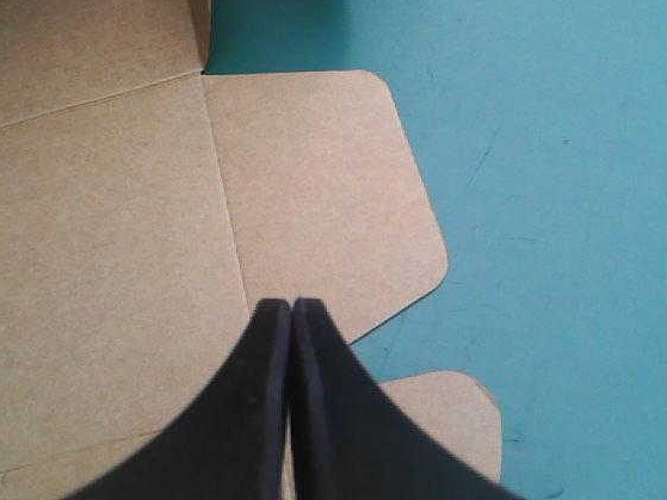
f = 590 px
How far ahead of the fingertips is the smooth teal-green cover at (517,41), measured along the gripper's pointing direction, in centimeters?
The smooth teal-green cover at (517,41) is 22.0 cm ahead.

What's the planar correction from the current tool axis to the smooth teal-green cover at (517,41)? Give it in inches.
Aligning the claw with the smooth teal-green cover at (517,41) in the end effector's frame takes 4.8 in to the right and 1.3 in up.

